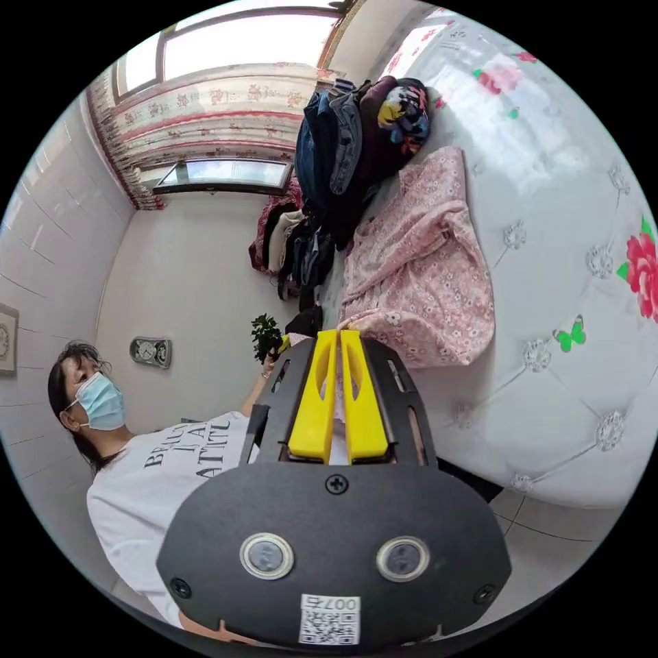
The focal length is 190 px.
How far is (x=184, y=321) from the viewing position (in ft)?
5.33

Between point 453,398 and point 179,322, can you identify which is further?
point 179,322

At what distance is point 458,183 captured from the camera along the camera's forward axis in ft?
0.63

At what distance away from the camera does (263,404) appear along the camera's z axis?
74 mm

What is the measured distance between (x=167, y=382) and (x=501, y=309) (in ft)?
7.85

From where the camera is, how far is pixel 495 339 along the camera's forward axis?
16.9 cm

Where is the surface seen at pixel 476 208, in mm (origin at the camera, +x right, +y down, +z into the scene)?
(199, -174, 182)

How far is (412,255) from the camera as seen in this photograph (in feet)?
1.02

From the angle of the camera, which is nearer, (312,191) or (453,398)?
(453,398)

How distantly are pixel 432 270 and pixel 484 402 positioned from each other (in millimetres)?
210

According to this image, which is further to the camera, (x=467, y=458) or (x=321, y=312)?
(x=321, y=312)

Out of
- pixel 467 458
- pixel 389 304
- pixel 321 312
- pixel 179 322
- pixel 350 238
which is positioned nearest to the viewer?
pixel 467 458

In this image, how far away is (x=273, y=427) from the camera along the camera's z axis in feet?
0.22

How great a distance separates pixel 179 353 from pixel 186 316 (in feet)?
1.25

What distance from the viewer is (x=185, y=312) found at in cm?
162.7

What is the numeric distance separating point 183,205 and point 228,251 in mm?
949

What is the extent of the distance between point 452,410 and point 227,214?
248.7 cm

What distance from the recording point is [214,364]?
5.614ft

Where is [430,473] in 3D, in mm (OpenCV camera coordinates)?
(30, 41, 44)

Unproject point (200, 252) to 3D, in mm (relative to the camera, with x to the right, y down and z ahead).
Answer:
(-1370, -883, 1658)

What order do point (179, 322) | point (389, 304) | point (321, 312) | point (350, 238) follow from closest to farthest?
point (389, 304) < point (350, 238) < point (321, 312) < point (179, 322)

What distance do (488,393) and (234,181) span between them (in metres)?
2.13

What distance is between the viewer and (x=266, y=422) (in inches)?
2.72
